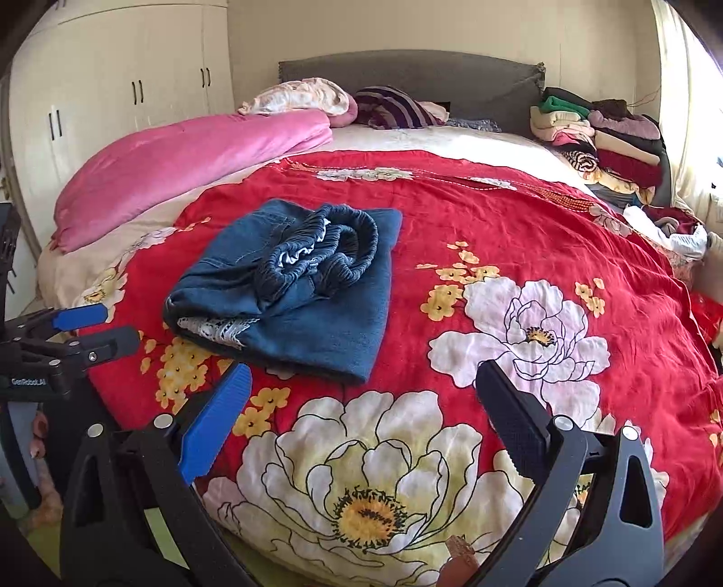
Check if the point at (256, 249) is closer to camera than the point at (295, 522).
no
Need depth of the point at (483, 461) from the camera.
It's roughly 13.3cm from the lens.
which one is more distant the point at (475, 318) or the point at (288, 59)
The point at (288, 59) is further.
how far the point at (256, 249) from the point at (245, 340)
Around 9.4cm, point to point.
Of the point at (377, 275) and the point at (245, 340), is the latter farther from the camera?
no
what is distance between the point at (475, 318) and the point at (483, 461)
roughly 11.8cm
